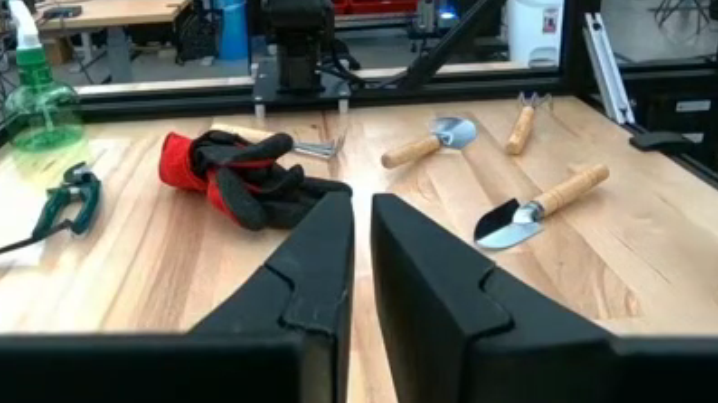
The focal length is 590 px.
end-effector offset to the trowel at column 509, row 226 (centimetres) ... 14.3 to the right; 17.6 down; 30.4 forward
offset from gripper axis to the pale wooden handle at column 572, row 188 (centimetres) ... 20.8 to the right; 16.3 down
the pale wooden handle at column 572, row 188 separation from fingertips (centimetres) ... 43.5
